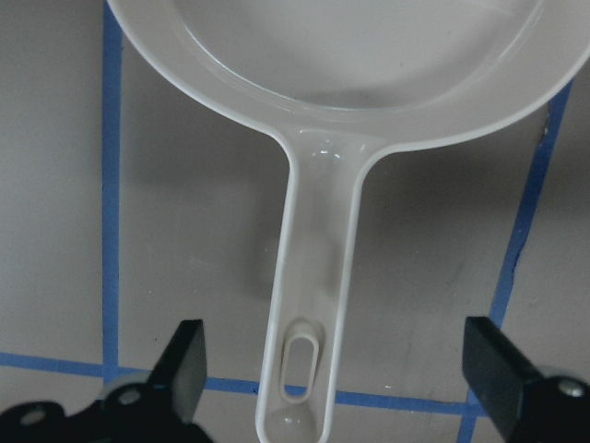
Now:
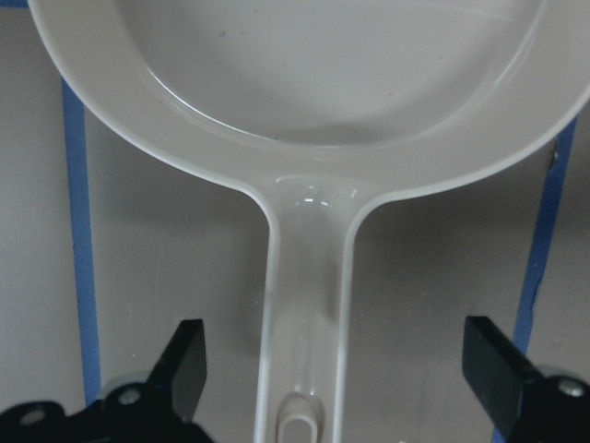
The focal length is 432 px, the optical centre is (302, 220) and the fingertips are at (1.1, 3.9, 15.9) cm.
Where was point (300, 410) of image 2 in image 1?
[304, 331]
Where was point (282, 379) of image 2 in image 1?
[293, 309]
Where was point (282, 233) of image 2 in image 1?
[300, 176]
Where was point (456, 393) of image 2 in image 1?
[440, 344]
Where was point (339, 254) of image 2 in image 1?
[348, 200]
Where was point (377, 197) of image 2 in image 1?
[384, 148]
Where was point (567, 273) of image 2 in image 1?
[547, 240]
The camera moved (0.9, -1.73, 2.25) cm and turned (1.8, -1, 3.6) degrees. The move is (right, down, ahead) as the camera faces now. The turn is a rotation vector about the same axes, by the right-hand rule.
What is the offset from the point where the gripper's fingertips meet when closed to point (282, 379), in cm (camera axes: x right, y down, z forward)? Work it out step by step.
In image 1: (293, 309)
Lens distortion: small
With the camera's turn undone = (293, 309) rotated by (-1.8, 1, -3.6) degrees = (307, 323)
Disparity in y = 323 - 379 = -56 px
Pixels from centre = 323 - 220 = 103 px
Depth = (focal length * move down - pixels from centre * move ahead) / disparity = (432 * (-1.73) - 103 * 2.25) / (-56) = (-747.36 - 231.75) / (-56) = -979.11 / (-56) = 17.5 cm
Right of the camera = (x - centre x) * depth / focal length = (282 - 302) * 17.5 / 432 = -0.8 cm
Down from the camera = (y - centre y) * depth / focal length = (379 - 220) * 17.5 / 432 = 6.4 cm
Offset = (right, down, depth) - fingertips = (-0.8, 6.4, 17.5) - (1.1, 3.9, 15.9) = (-1.9, 2.5, 1.6) cm
Between the fingers? no
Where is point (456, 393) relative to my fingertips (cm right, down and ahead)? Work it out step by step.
In image 1: (440, 344)
Lens distortion: small
With the camera's turn undone = (440, 344) rotated by (-1.8, 1, -3.6) degrees = (458, 350)
Disparity in y = 350 - 393 = -43 px
Pixels from centre = 350 - 220 = 130 px
Depth = (focal length * move down - pixels from centre * move ahead) / disparity = (432 * (-1.73) - 130 * 2.25) / (-43) = (-747.36 - 292.5) / (-43) = -1039.86 / (-43) = 24.2 cm
Right of the camera = (x - centre x) * depth / focal length = (456 - 302) * 24.2 / 432 = 8.6 cm
Down from the camera = (y - centre y) * depth / focal length = (393 - 220) * 24.2 / 432 = 9.7 cm
Offset = (right, down, depth) - fingertips = (8.6, 9.7, 24.2) - (1.1, 3.9, 15.9) = (7.5, 5.8, 8.3) cm
Between the fingers? no
